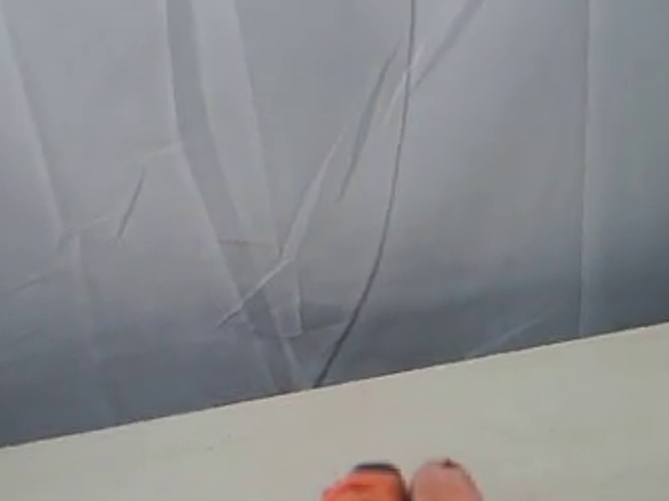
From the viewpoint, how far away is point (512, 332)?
85.3cm

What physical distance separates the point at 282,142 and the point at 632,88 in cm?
28.2

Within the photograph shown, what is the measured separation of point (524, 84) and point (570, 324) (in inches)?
8.97

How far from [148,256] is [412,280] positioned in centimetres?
21.4

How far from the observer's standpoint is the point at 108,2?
0.686 meters

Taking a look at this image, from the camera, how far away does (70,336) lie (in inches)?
30.58

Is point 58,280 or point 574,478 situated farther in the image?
point 58,280

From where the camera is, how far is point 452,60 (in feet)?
2.440

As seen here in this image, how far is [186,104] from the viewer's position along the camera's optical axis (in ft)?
2.382

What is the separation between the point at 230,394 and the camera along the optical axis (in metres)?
0.825

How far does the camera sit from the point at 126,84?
713 millimetres

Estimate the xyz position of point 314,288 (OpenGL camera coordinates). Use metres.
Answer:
(-0.016, -0.031, -0.803)

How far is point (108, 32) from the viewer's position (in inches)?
27.36

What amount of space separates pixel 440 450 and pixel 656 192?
320mm

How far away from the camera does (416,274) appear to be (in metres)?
0.813

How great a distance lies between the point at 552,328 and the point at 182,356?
32.1 centimetres

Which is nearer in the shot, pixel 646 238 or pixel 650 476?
pixel 650 476

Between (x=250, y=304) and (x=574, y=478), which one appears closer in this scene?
(x=574, y=478)

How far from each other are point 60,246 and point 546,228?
0.388 m

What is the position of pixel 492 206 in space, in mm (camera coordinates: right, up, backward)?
(130, 36, -801)

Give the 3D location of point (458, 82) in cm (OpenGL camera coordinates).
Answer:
(9.5, 12.9, -75.2)
